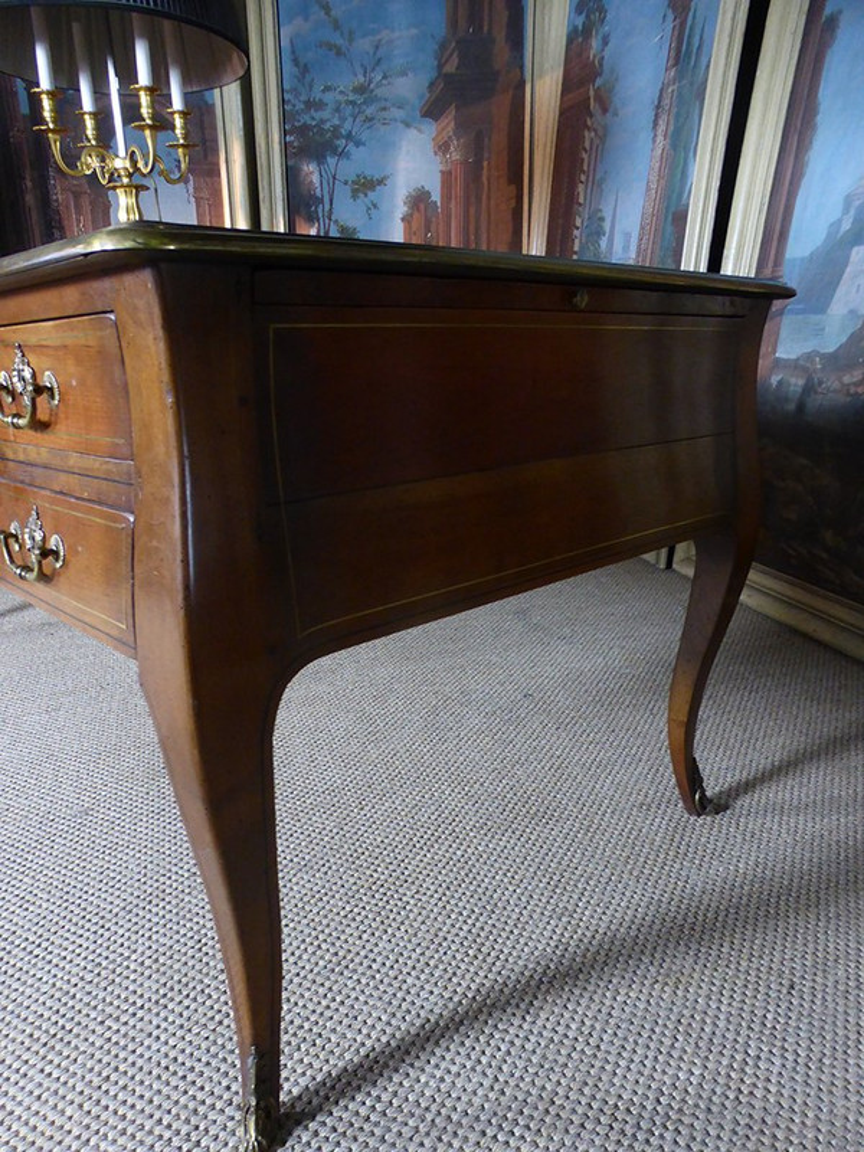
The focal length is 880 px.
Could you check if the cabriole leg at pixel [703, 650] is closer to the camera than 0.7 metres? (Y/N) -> N
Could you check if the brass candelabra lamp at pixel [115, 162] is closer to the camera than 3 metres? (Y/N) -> Y
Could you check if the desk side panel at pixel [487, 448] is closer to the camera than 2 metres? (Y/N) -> Y
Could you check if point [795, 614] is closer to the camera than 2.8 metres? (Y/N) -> Y
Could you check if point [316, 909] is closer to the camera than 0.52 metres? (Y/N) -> N
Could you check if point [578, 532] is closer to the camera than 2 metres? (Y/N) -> Y
